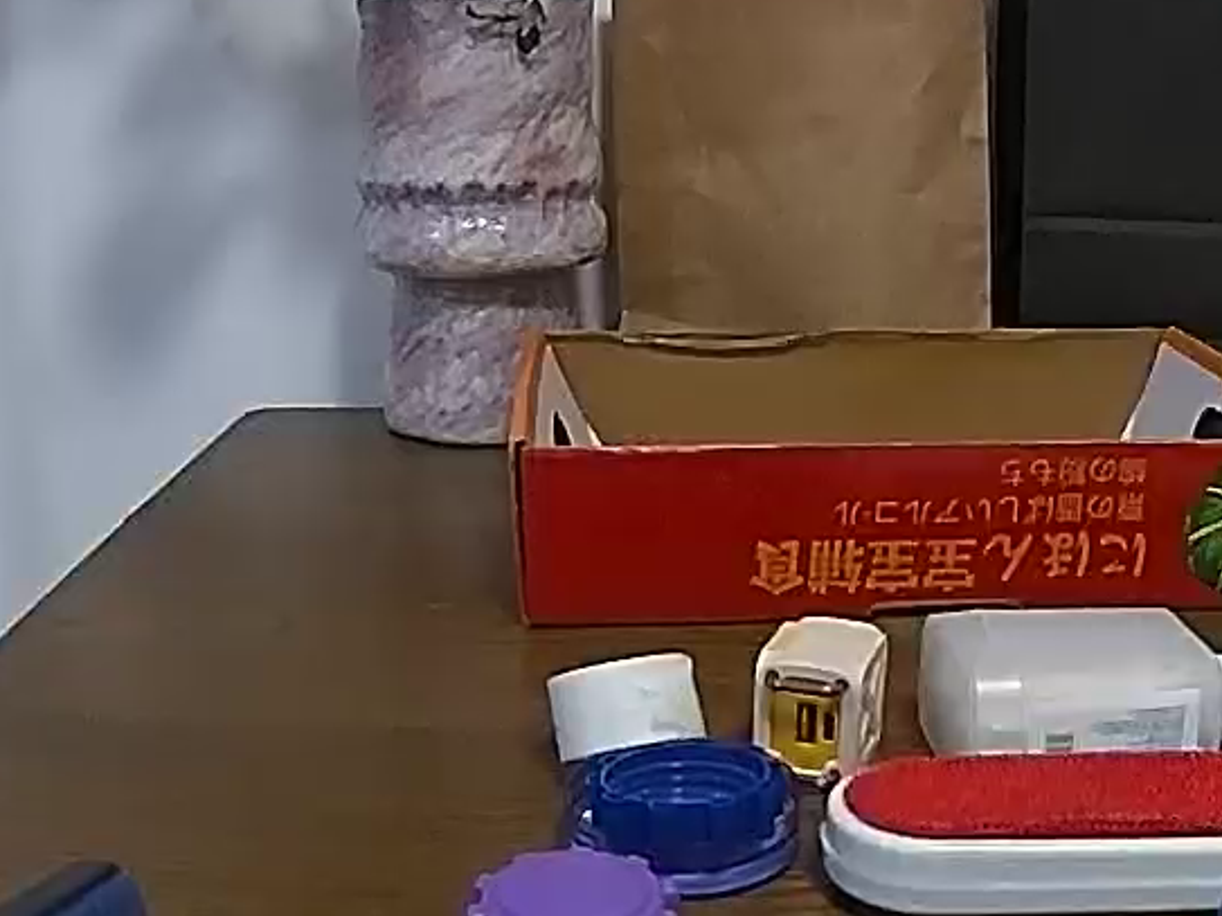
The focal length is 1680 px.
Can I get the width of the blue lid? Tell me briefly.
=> For the blue lid, the width is 2.3 inches.
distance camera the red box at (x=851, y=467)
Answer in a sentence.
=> The red box at (x=851, y=467) is at a depth of 24.2 inches.
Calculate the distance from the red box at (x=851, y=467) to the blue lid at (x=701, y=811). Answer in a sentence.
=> The blue lid at (x=701, y=811) lies at a distance from the red box at (x=851, y=467) of about 8.2 inches.
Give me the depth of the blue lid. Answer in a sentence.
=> Along the camera's viewing axis, the blue lid is 17.2 inches out.
